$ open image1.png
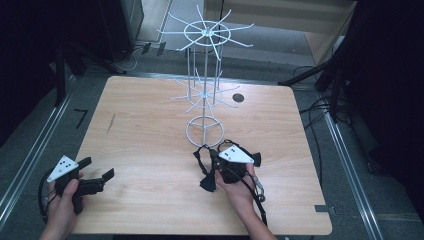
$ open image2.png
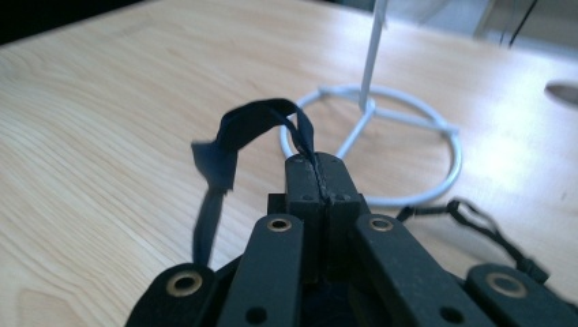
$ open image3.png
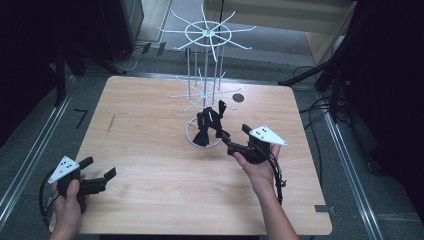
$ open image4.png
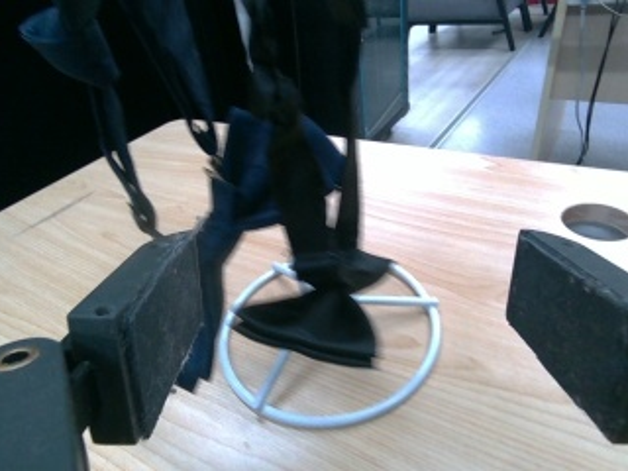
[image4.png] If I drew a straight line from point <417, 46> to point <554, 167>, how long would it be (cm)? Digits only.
328.1

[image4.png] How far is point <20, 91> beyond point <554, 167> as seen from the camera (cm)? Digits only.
56.1

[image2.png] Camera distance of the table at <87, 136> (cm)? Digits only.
23.1

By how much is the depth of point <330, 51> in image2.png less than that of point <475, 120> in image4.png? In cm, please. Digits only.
168.9

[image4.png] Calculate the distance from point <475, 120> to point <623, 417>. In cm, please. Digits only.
216.7

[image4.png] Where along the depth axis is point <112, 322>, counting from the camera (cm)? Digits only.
6.4

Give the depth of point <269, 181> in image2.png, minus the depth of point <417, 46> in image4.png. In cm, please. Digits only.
-308.7

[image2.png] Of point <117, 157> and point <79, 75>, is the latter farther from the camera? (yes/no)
yes

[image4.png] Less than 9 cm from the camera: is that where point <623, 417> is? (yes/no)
yes

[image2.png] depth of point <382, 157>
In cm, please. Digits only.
21.6

